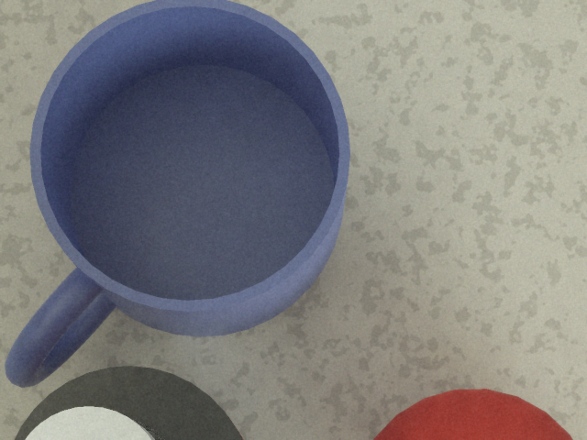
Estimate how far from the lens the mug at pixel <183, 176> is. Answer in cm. 63.4
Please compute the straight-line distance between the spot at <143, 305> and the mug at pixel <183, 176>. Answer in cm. 8.5
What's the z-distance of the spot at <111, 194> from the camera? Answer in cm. 63.3
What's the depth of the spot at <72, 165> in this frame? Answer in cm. 63.2
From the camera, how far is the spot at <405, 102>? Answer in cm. 64.1
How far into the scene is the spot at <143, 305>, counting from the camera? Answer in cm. 55.8
